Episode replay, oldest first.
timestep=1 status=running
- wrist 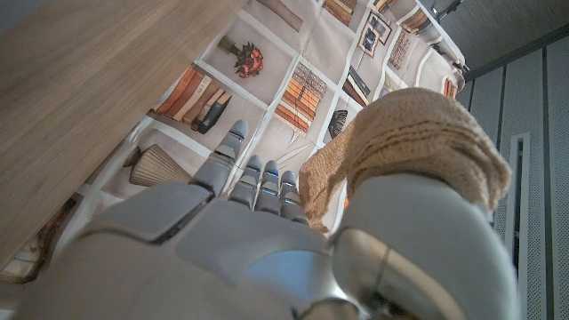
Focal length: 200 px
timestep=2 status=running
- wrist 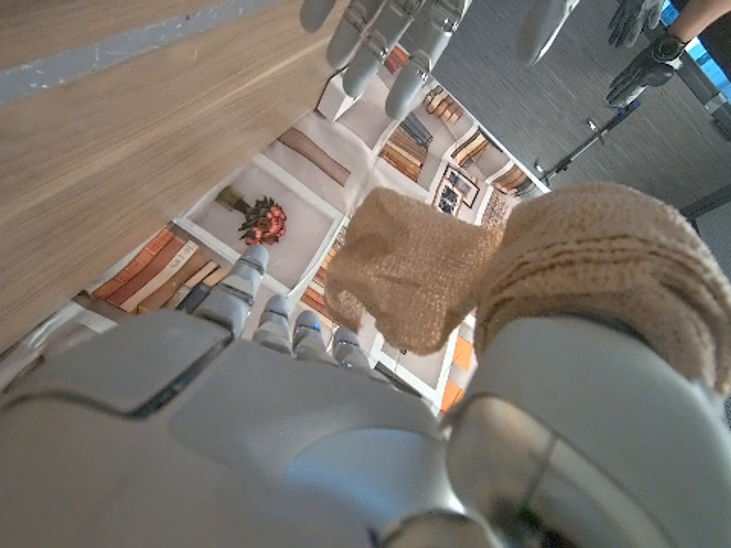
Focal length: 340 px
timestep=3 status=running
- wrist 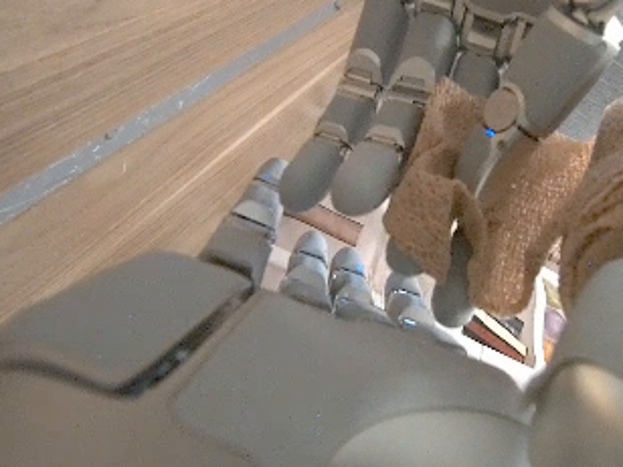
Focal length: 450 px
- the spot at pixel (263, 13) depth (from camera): 17 inches.
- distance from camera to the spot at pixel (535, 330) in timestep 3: 26 inches.
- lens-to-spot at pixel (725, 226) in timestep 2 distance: 56 inches.
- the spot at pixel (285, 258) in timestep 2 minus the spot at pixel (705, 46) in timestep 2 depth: -30 inches.
